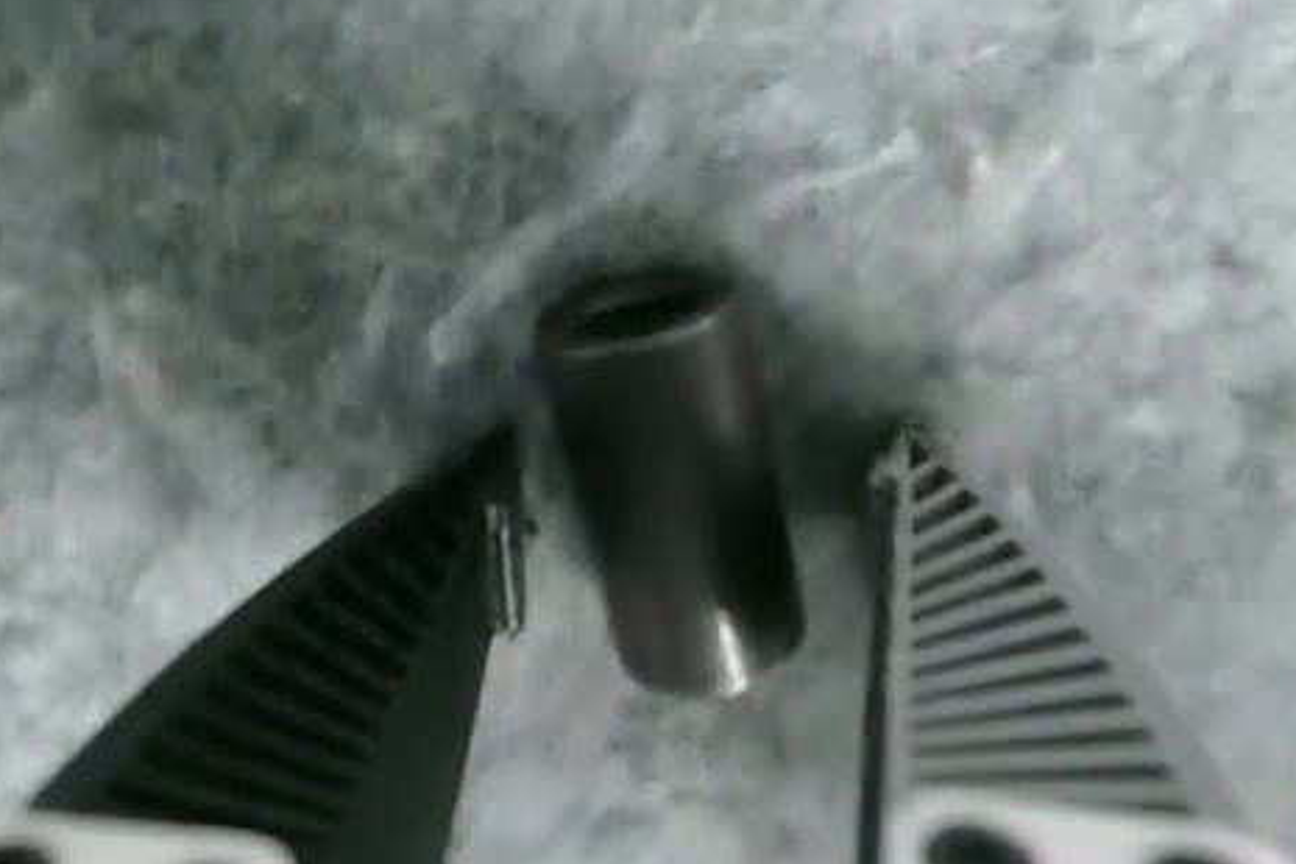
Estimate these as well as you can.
the black sleeve max extent: 35 millimeters
width across the black sleeve: 17 millimeters
depth to the black sleeve: 101 millimeters
